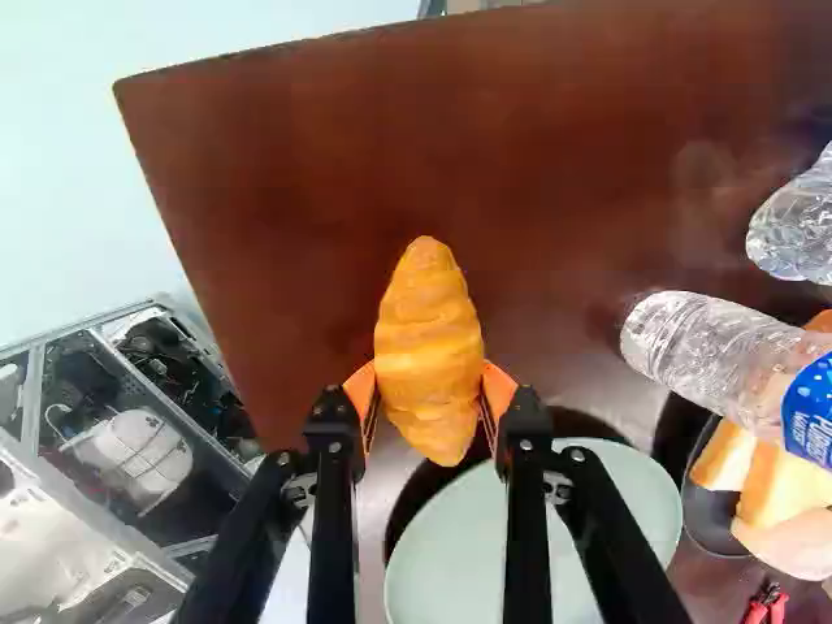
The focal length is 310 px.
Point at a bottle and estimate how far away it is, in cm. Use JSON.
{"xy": [755, 369], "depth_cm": 14.2}
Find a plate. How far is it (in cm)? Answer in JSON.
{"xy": [443, 579], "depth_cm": 26.0}
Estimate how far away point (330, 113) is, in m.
0.161
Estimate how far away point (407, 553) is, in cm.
23.7
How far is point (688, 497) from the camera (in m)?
0.277
